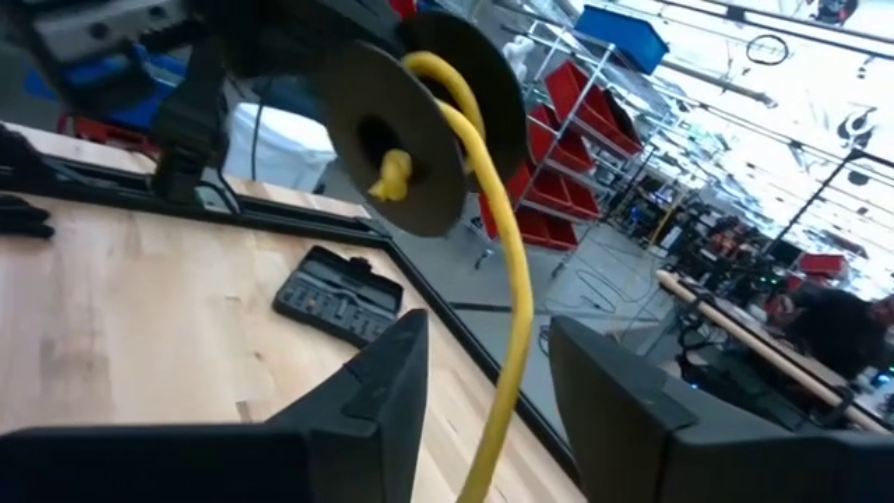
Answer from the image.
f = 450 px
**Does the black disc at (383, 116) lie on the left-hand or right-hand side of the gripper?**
left

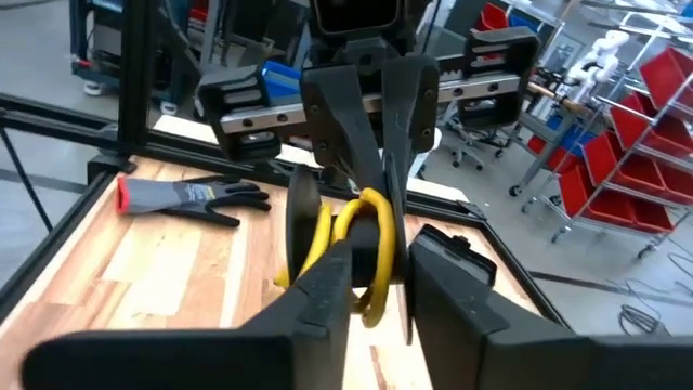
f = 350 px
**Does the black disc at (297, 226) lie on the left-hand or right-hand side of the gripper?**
left

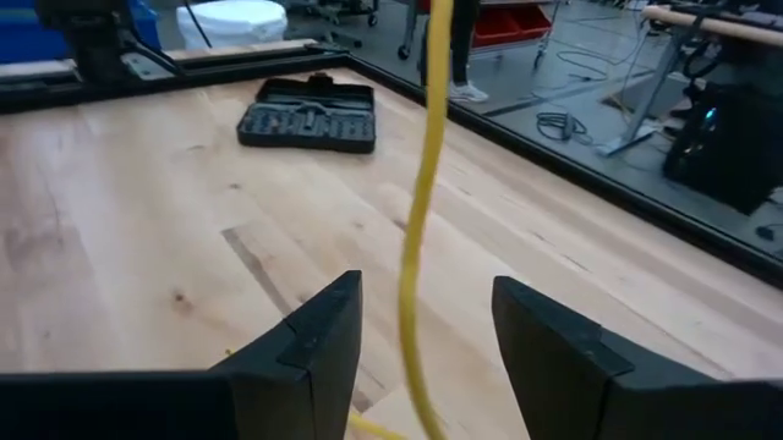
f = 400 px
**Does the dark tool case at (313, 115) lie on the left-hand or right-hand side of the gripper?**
left

